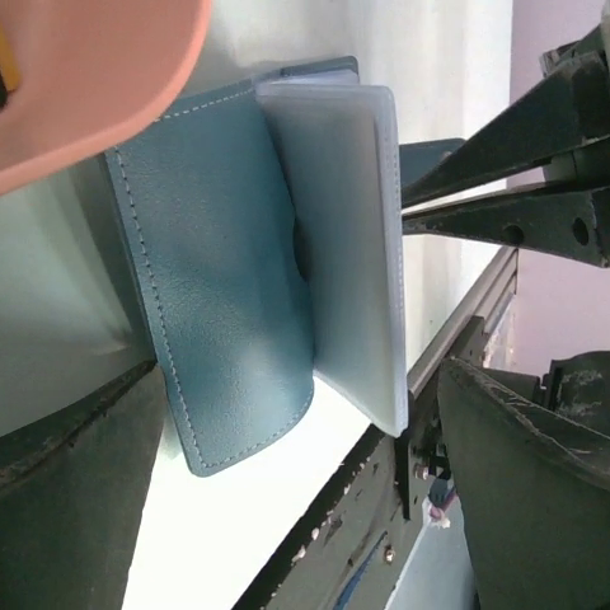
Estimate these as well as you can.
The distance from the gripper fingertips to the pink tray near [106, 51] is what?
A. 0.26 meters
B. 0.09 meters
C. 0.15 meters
B.
